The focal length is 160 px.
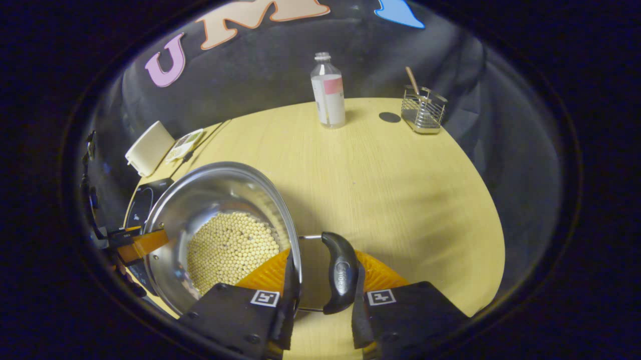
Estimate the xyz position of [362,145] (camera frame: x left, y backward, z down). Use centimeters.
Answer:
(-7.7, -28.4, -8.1)

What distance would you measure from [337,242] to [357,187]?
132 millimetres

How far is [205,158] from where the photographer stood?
35.1 cm

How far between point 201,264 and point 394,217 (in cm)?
30.7

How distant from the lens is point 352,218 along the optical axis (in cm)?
20.4

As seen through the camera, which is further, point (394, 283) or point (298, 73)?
point (298, 73)

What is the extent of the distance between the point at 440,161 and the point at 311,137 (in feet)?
0.865

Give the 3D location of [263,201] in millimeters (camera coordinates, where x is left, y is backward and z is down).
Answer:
(68, -180, 23)

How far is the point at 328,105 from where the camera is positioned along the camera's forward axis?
11.00 inches

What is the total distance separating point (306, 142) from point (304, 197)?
0.140 metres

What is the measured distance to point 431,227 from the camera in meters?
0.173

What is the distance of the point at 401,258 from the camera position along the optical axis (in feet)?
0.522

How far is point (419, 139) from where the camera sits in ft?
0.900

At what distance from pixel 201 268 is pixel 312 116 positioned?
1.454ft

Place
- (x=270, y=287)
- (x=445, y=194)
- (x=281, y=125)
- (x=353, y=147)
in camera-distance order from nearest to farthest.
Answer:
1. (x=270, y=287)
2. (x=445, y=194)
3. (x=353, y=147)
4. (x=281, y=125)

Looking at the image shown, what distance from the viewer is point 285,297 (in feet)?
0.209

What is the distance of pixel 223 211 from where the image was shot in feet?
0.734

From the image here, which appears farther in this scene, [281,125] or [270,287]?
[281,125]

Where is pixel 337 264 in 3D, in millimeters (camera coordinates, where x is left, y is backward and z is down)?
(-11, -98, 63)

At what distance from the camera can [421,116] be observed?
0.246m

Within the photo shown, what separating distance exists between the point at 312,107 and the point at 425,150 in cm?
32.3

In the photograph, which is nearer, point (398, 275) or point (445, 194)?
point (398, 275)

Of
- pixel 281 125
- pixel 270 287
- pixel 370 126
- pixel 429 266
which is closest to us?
pixel 270 287
